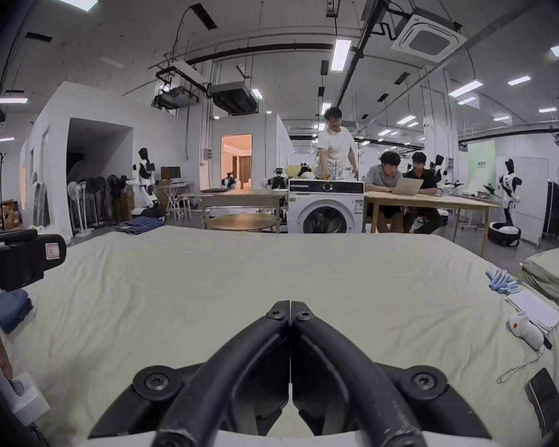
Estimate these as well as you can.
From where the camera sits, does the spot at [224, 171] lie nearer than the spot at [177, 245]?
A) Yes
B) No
B
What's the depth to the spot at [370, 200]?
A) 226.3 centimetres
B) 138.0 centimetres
B
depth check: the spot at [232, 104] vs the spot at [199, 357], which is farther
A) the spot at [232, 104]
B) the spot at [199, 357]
A
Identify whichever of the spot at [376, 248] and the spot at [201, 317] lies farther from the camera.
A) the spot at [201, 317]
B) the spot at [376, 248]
B
